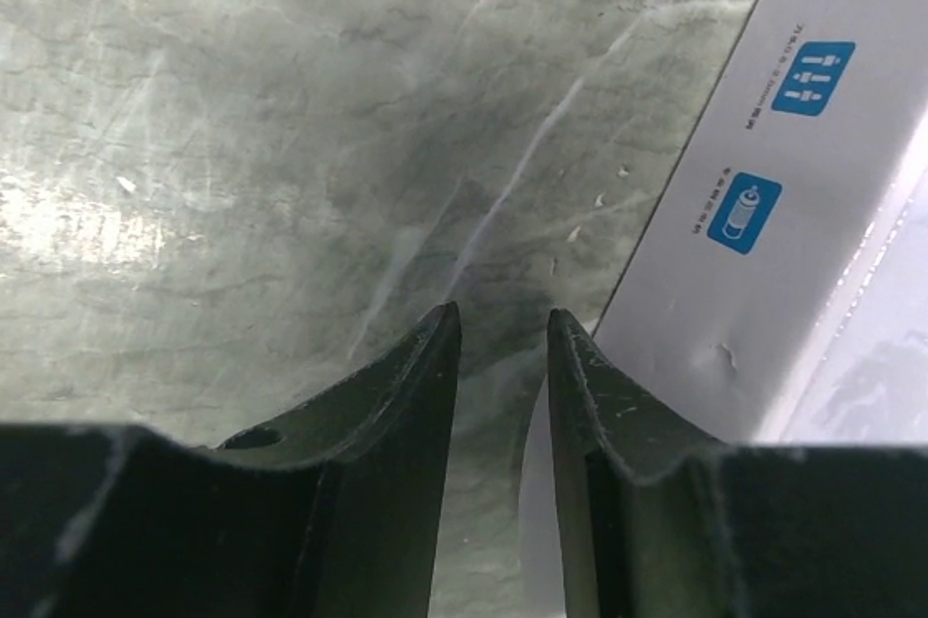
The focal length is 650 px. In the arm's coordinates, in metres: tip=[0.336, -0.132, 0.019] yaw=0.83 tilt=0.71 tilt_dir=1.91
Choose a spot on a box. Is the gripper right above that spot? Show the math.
Box: pixel (841, 279)
Spot straight below the gripper: (491, 311)
Offset right in the image ≈ 0.043 m
Offset up in the image ≈ 0.022 m
Image right, in the arm's axes = (cos(yaw), sin(yaw)) = (cos(0.83), sin(0.83)) = (0.675, 0.738)
Image up, in the arm's axes = (-sin(yaw), cos(yaw)) = (-0.738, 0.675)
Move = offset right × image right + offset up × image up = 0.043 × (0.675, 0.738) + 0.022 × (-0.738, 0.675) = (0.013, 0.047) m
New position = tip + move = (0.336, -0.132) + (0.013, 0.047) = (0.349, -0.085) m
Length of the move = √(0.013² + 0.047²) = 0.049 m
Lined up (within 0.02 m)? 0.049 ≥ 0.02, so no
